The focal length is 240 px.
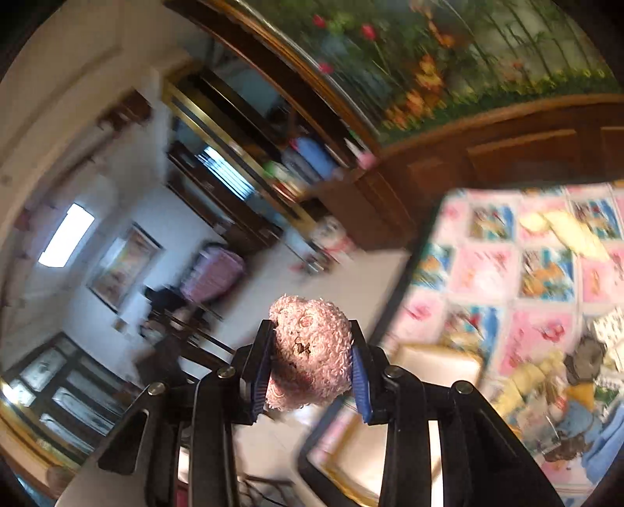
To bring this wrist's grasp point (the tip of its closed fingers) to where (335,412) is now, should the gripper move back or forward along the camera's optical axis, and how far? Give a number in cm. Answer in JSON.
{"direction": "forward", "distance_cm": 31.2}

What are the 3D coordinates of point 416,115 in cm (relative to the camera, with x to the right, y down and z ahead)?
(58.6, -81.5, 103.5)

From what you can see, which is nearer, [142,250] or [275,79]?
[275,79]

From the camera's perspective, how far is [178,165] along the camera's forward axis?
3.182 m

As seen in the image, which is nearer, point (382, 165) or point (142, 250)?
point (382, 165)

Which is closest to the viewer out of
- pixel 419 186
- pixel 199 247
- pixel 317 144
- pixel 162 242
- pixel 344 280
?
pixel 419 186

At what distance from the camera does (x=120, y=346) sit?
3478 millimetres

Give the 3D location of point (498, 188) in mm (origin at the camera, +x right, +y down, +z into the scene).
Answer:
(521, -210, 484)

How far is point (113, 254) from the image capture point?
3506 mm

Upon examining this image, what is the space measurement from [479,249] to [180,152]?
3.993 meters

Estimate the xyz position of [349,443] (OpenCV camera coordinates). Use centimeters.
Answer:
(7.7, 34.1, 36.2)

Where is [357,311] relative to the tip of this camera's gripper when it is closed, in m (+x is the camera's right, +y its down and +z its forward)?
(0.353, 0.306, 1.598)

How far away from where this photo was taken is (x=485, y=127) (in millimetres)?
785

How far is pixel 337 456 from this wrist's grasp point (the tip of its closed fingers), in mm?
401

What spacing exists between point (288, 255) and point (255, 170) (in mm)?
1498

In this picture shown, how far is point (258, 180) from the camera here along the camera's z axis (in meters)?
2.227

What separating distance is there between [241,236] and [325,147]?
9.684 feet

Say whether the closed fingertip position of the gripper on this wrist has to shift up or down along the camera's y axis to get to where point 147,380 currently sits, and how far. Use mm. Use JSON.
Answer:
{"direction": "down", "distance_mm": 65}

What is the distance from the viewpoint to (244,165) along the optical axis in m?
2.134

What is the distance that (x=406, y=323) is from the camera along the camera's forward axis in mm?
474

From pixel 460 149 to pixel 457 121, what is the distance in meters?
0.152

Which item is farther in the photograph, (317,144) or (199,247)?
(199,247)

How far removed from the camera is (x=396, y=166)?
4.462 feet

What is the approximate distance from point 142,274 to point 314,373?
4.968 meters

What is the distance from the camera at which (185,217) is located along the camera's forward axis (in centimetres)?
445.2

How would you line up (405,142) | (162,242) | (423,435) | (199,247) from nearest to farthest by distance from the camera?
1. (423,435)
2. (405,142)
3. (162,242)
4. (199,247)

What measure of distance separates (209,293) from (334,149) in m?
2.924
